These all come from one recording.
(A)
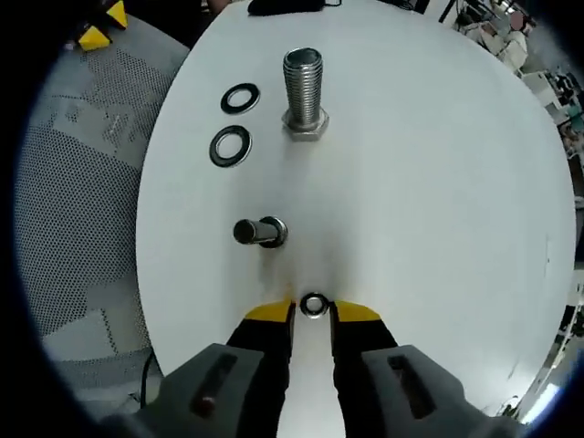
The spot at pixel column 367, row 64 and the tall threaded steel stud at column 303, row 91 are 0.120 metres apart.
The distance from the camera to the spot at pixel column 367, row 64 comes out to 0.137 metres.
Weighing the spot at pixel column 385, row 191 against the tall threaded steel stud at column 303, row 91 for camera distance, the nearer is the tall threaded steel stud at column 303, row 91.
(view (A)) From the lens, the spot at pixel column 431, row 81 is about 0.135 metres away.
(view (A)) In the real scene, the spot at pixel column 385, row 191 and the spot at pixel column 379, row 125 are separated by 0.054 metres, point to point.
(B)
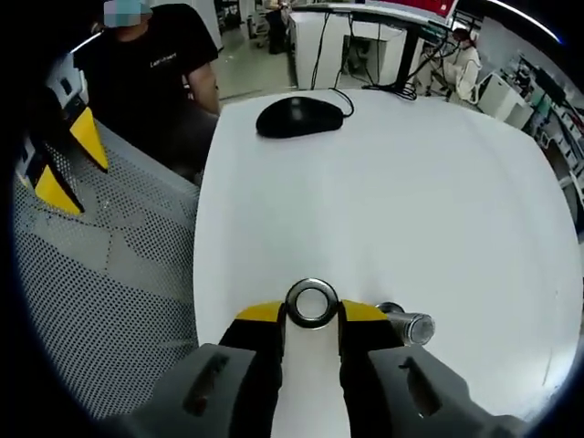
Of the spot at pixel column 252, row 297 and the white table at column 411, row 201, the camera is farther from the white table at column 411, row 201.
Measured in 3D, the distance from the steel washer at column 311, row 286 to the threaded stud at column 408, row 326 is 0.071 metres.
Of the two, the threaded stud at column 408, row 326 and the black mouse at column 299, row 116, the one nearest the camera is the threaded stud.
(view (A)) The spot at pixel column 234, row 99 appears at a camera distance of 0.135 metres.
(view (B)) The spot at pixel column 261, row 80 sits 1.877 metres from the camera.
